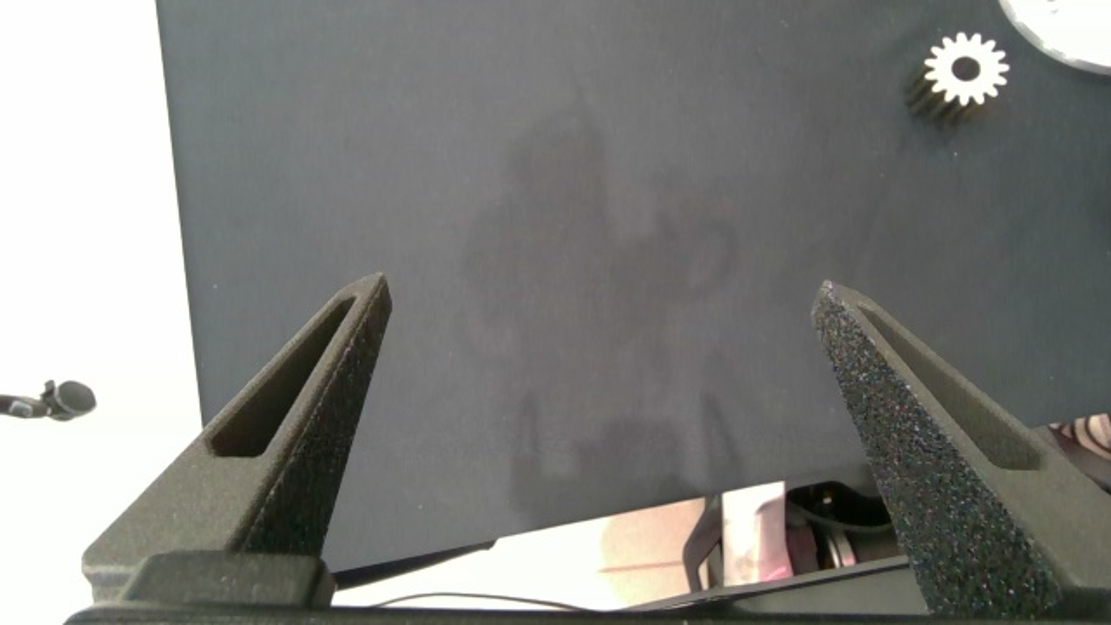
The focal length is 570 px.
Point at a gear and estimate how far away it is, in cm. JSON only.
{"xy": [966, 68], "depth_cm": 31.2}
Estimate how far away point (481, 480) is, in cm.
33.1
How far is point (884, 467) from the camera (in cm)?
9.8
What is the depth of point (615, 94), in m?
0.355
